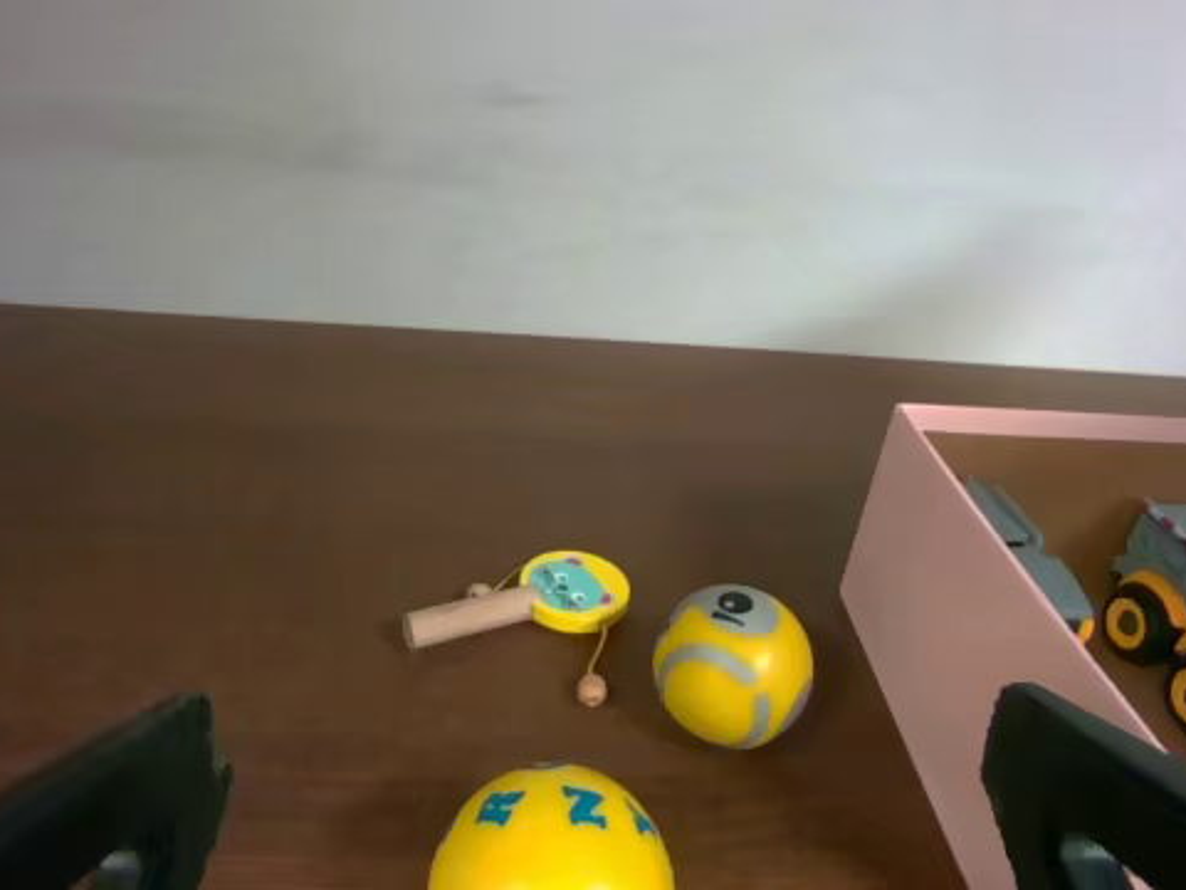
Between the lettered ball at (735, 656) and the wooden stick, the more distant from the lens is the wooden stick.
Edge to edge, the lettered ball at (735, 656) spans 5.5 centimetres.
